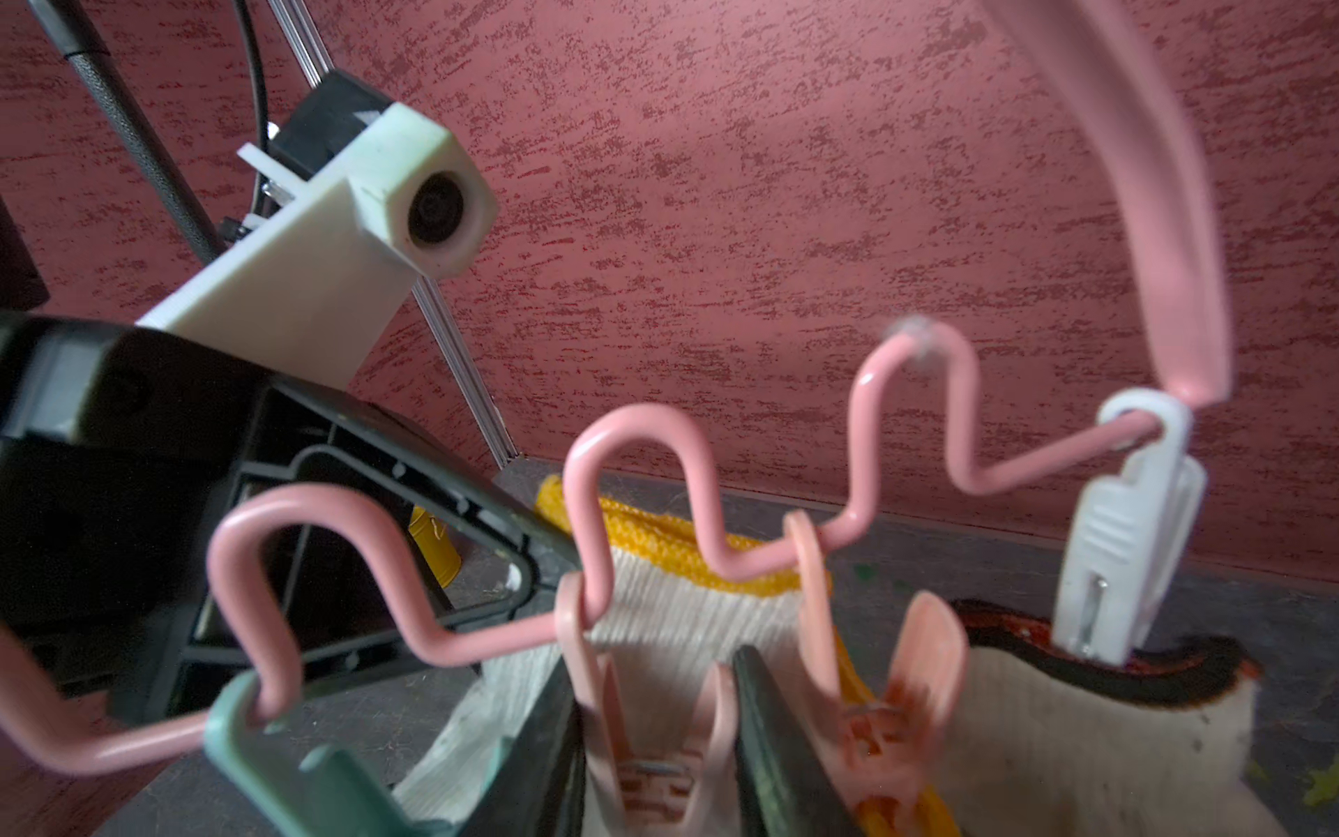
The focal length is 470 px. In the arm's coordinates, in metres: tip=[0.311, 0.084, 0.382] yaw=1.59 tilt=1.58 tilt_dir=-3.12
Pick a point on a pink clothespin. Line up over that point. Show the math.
Pink clothespin: pixel (657, 794)
Where the gripper would land: (664, 677)
Gap right in the picture ≈ -0.003 m
Gap up in the picture ≈ -0.017 m
Picture right, in the arm's axes = (cos(yaw), sin(yaw)) = (cos(1.59), sin(1.59)) = (-0.019, 1.000)
Picture up, in the arm's axes = (-sin(yaw), cos(yaw)) = (-1.000, -0.019)
Move = gap right · picture right + gap up · picture up = -0.003 · (-0.019, 1.000) + (-0.017) · (-1.000, -0.019) = (0.017, -0.003) m
Target = tip + move = (0.311, 0.084) + (0.017, -0.003) = (0.328, 0.081) m
Length of the move = √(0.017² + (-0.003)²) = 0.017 m
Lined up before moving (within 0.02 m)? 0.017 < 0.02, so yes
